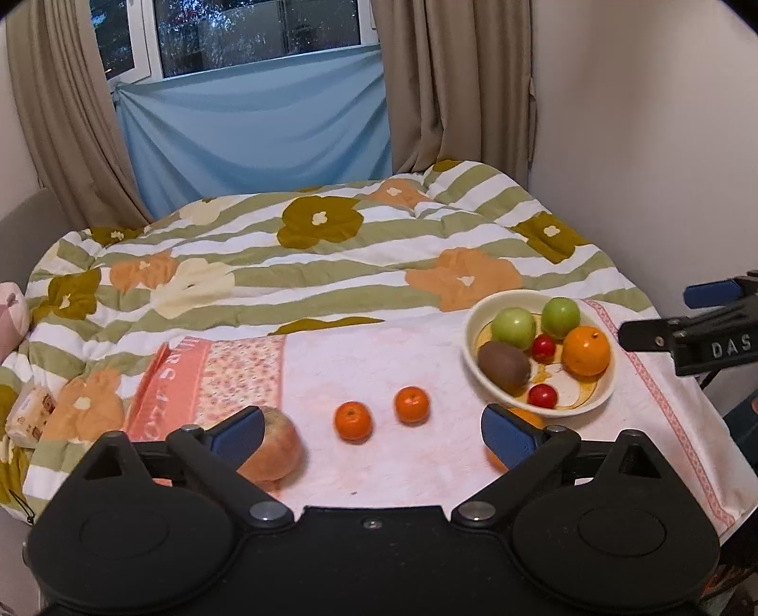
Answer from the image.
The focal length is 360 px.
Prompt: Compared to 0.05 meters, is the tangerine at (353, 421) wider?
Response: No

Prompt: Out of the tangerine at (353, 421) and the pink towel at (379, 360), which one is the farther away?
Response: The pink towel

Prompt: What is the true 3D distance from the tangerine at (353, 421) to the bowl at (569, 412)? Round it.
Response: Roughly 0.21 meters

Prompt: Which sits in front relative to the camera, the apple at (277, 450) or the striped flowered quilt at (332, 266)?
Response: The apple

